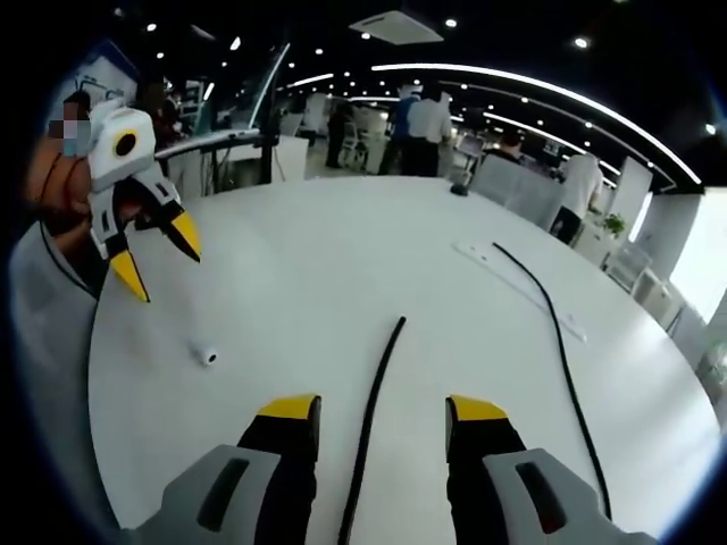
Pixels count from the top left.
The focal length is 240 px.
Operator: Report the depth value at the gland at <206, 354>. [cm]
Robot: 16.7cm.
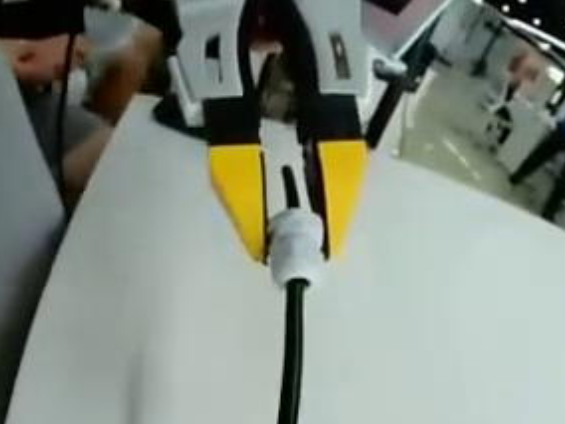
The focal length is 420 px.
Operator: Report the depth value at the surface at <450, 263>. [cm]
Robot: 47.9cm.
